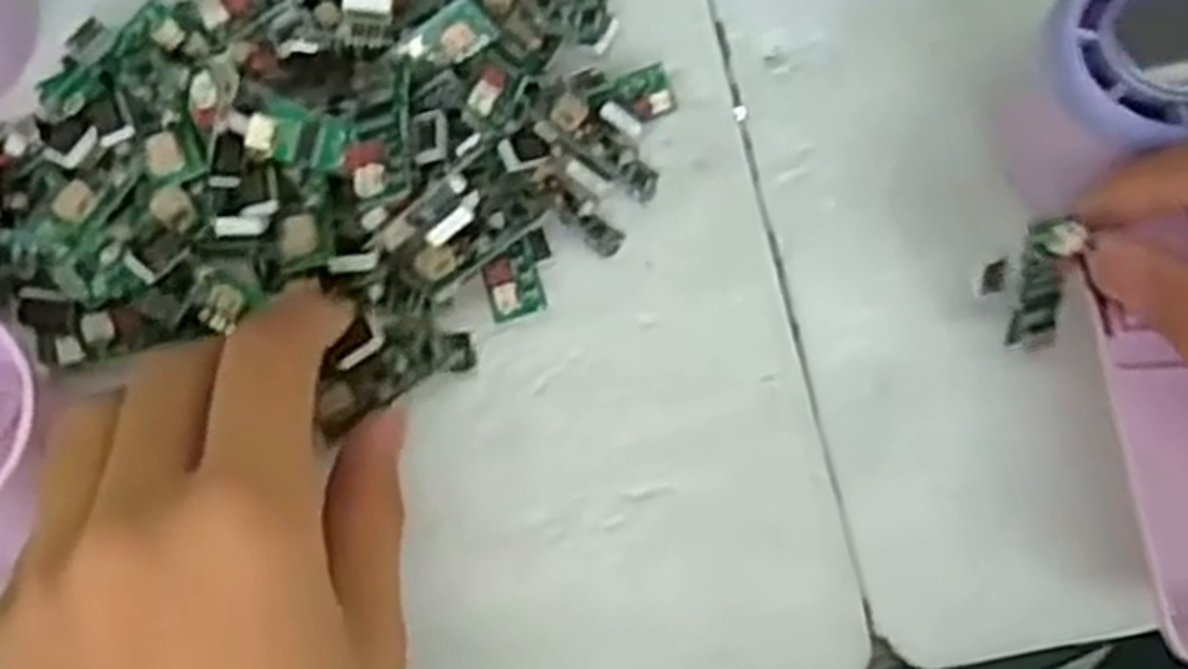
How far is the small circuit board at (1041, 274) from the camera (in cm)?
30.4
